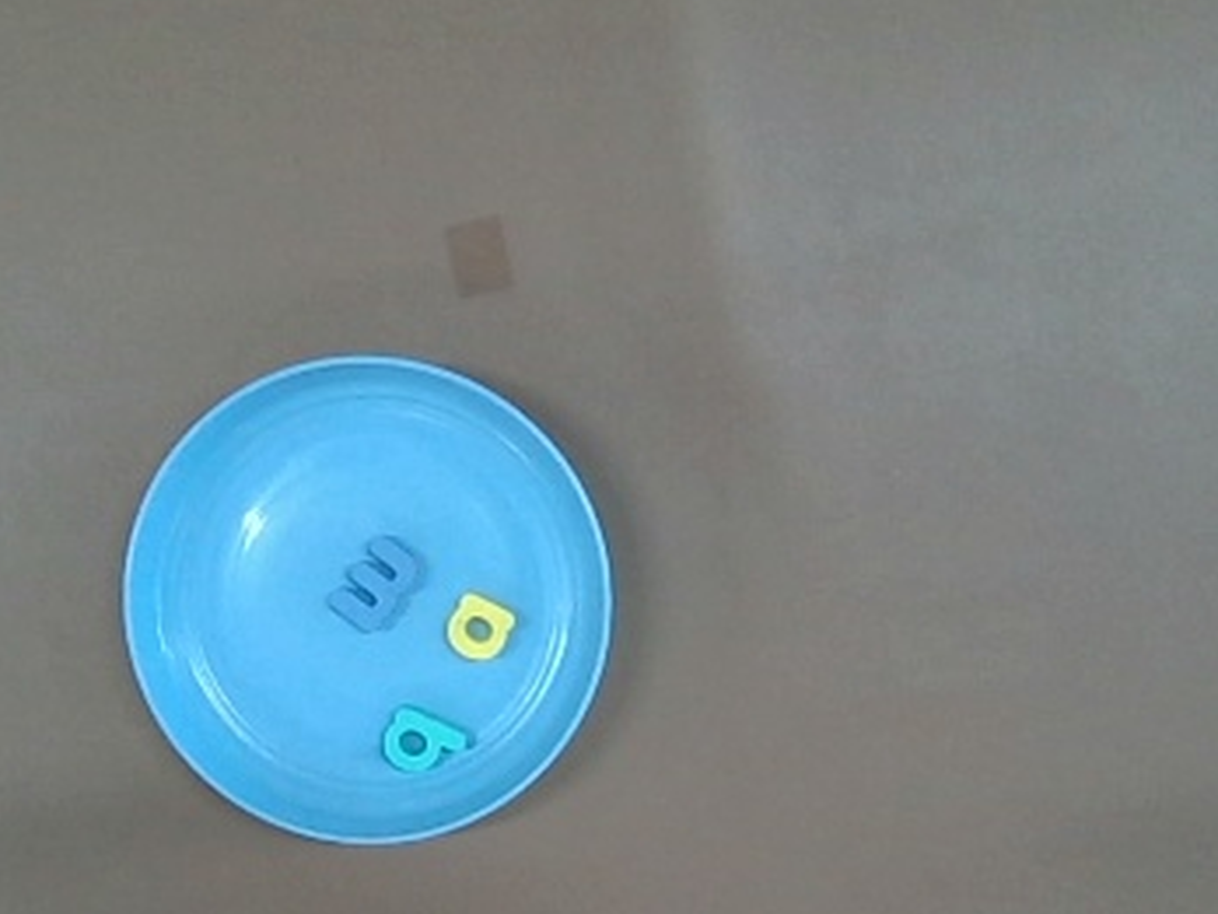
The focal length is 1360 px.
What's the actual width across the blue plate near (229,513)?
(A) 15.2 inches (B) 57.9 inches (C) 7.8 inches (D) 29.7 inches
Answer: (C)
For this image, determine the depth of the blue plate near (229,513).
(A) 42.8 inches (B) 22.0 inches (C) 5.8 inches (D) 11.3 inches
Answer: (B)
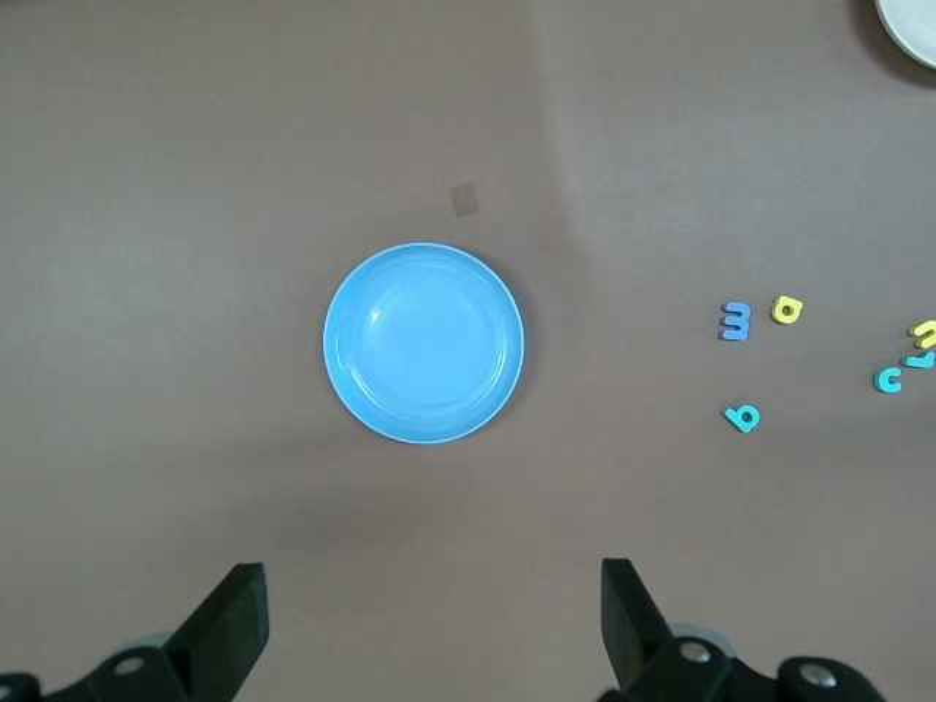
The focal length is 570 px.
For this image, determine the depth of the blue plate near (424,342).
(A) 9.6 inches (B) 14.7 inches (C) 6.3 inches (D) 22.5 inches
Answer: (D)
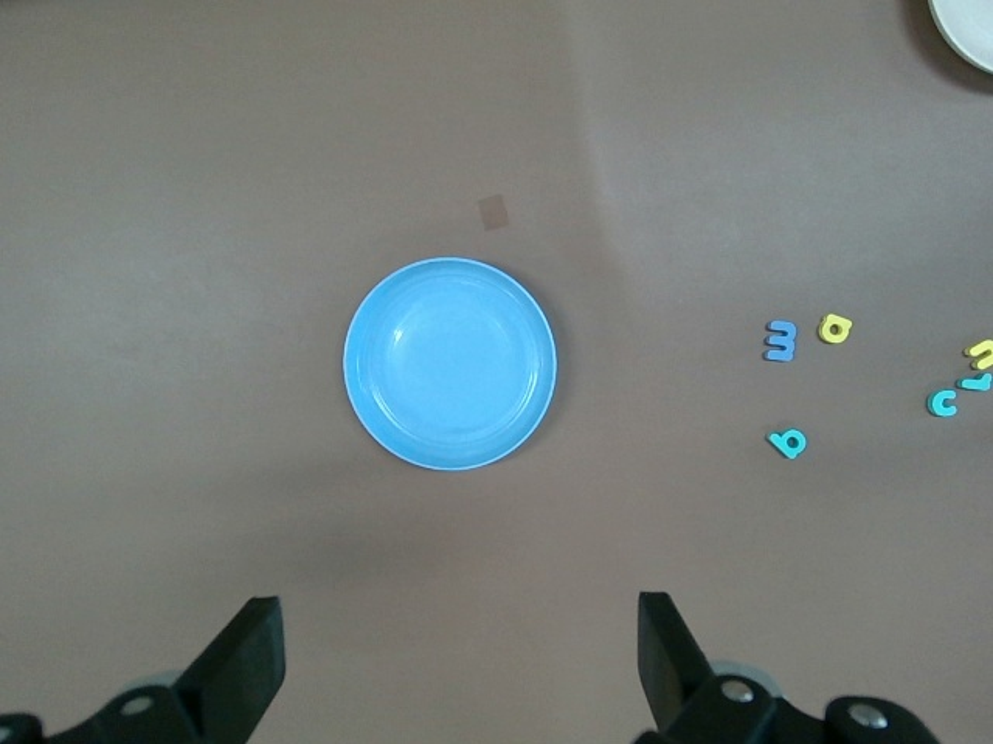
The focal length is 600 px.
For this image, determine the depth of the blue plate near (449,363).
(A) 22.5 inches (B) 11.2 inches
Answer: (A)
